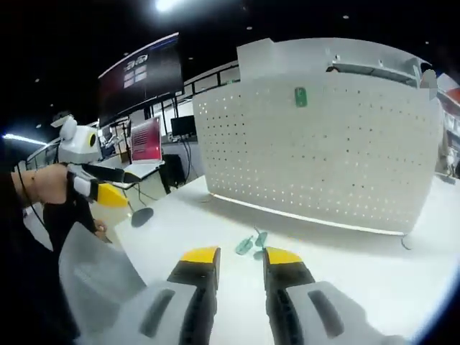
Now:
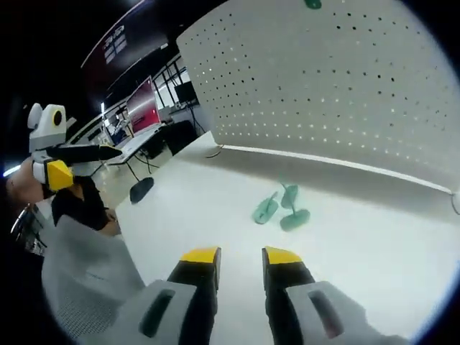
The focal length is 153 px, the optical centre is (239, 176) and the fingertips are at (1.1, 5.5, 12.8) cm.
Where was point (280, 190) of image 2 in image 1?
[255, 234]
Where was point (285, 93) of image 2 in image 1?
[270, 160]
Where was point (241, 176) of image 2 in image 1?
[226, 220]
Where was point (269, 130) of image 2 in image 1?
[252, 190]
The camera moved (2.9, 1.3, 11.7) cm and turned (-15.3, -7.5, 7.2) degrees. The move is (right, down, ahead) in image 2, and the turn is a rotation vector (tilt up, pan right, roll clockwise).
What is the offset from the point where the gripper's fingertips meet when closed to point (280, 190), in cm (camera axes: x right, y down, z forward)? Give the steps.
Same point in image 1: (255, 234)
Lens distortion: small
With the camera's turn undone = (255, 234) rotated by (15.3, 7.5, -7.2) degrees = (279, 188)
Parallax in y = 188 - 190 = -2 px, too small to triangulate
Estimated depth ≈ 25.5 cm
Right of the camera ≈ 7.1 cm
Down from the camera ≈ 2.4 cm
From the fingertips = (right, down, depth) - fingertips = (7.1, 2.4, 25.5) - (1.1, 5.5, 12.8) = (6.0, -3.1, 12.7) cm
If I closed now, would that point be between the fingertips? no
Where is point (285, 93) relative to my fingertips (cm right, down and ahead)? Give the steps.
Same point in image 1: (270, 160)
Lens distortion: too large to triangulate
Estimated depth ≈ 23.6 cm
Right of the camera ≈ 8.4 cm
Down from the camera ≈ -14.9 cm
From the fingertips = (right, down, depth) - fingertips = (8.4, -14.9, 23.6) - (1.1, 5.5, 12.8) = (7.3, -20.4, 10.8) cm
If I closed now, would that point be between the fingertips? no
